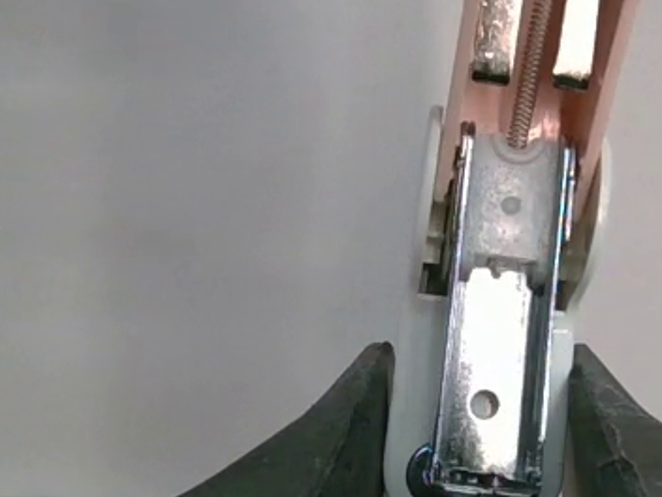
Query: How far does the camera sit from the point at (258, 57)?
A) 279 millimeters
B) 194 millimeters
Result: A
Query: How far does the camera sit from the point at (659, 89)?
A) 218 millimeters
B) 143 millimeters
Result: A
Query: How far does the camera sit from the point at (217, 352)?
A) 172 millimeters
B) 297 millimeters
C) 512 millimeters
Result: B
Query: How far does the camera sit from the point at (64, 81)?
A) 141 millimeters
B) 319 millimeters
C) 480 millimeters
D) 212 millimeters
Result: B
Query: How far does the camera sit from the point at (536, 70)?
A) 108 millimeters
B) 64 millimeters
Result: A
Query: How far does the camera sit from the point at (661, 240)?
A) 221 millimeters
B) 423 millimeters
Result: A
